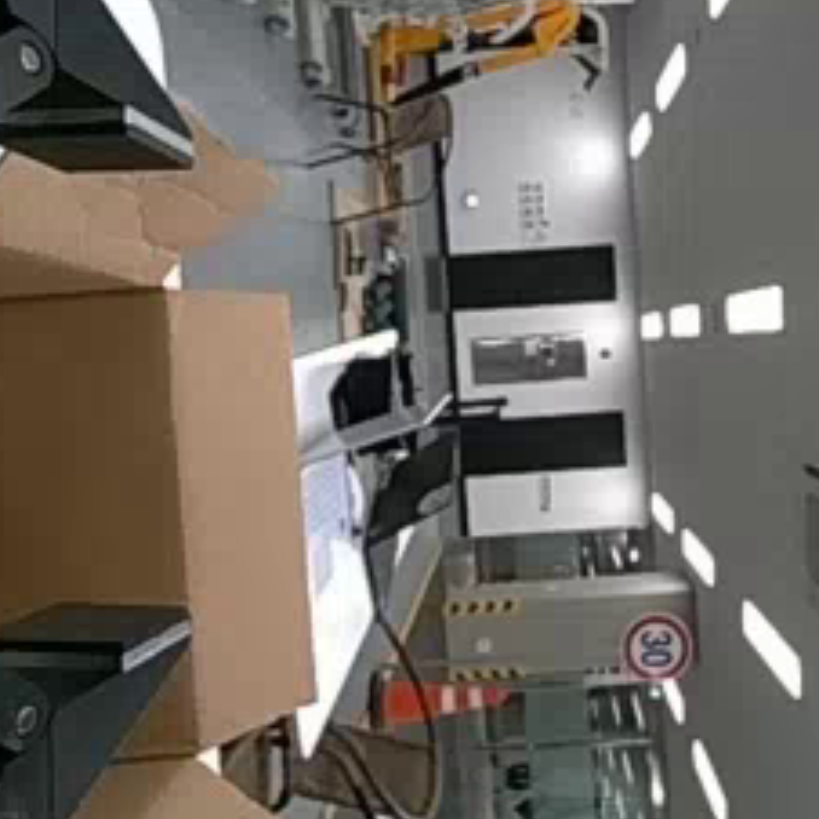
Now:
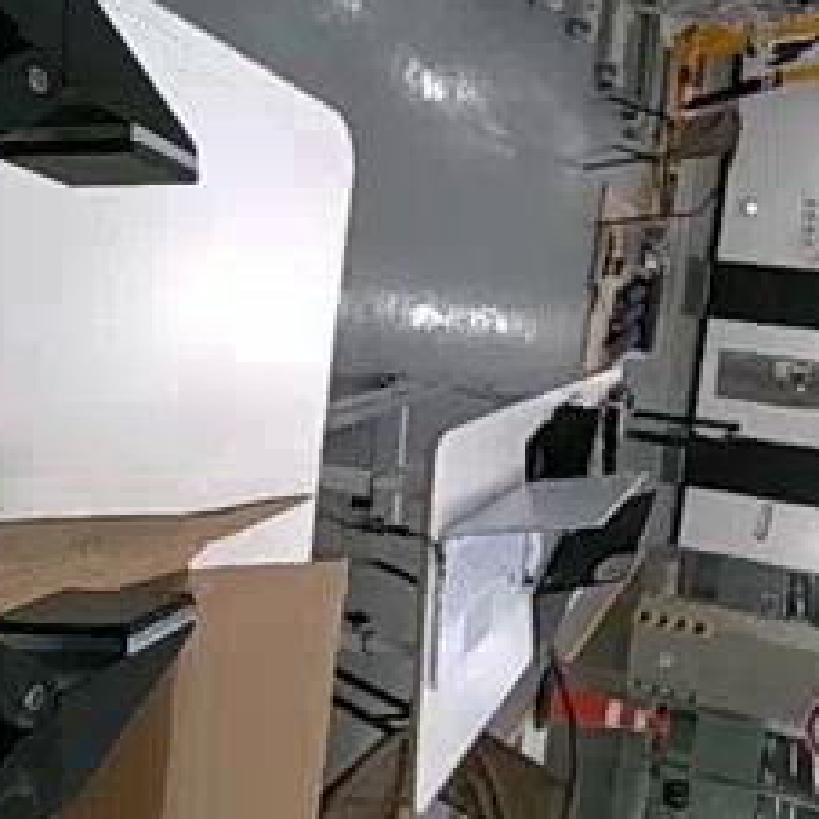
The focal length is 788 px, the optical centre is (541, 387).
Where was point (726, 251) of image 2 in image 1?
[456, 245]
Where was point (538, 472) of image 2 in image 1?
[344, 420]
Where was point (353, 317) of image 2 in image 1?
hidden
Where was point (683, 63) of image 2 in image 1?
[383, 62]
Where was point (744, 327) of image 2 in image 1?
[488, 315]
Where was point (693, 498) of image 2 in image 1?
[475, 487]
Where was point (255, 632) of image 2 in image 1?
[224, 356]
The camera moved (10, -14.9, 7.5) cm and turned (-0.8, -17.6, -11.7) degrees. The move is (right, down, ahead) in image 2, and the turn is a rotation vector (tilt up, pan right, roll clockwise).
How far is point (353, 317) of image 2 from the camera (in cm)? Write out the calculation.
In image 1: hidden, so can't triangulate
Depth by eye ≈ 236.8 cm
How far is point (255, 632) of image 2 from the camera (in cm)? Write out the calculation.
In image 1: (224, 356)
Lens distortion: small
Without the rotation = (224, 356) rotated by (0.8, 17.6, 11.7) degrees = (493, 312)
Parallax in y = 312 − 632 = -320 px
Pixels from centre = 312 − 387 = -75 px
Depth = (focal length × move down − pixels from centre × move ahead) ÷ parallax = (788 × (-14.9) − (-75) × 7.5) ÷ (-320) = (-11741.2 − (-562.5)) ÷ (-320) = -11178.7 ÷ (-320) = 34.9 cm
